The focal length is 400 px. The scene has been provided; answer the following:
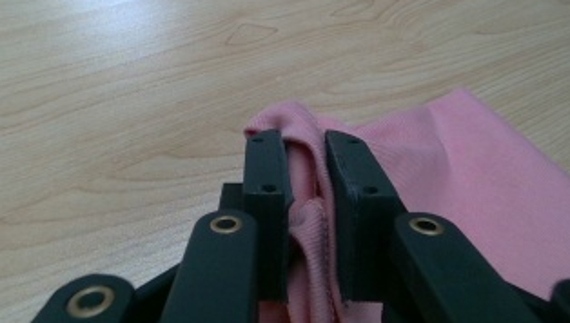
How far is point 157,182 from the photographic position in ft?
0.510

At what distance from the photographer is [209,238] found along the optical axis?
6.9cm

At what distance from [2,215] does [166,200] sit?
0.189 feet

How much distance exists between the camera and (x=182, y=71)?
188 mm

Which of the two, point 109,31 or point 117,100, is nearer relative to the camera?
point 117,100

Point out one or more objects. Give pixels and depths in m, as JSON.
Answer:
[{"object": "table", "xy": [111, 31], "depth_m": 0.195}]

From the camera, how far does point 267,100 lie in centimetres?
18.7

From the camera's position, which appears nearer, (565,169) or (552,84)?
(565,169)

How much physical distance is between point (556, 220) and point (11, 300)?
0.202 m

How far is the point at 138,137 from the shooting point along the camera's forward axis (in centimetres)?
16.5

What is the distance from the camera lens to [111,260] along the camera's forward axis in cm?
13.7

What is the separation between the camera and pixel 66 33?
190 millimetres

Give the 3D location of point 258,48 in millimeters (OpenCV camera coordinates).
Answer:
(-14, -60, 205)

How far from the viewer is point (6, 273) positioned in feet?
0.423

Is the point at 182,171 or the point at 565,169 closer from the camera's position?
the point at 182,171

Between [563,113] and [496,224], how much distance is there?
9.5 centimetres

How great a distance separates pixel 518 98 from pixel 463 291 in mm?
194

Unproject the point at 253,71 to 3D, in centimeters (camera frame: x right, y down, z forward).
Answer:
(-1.6, -4.5, 19.6)
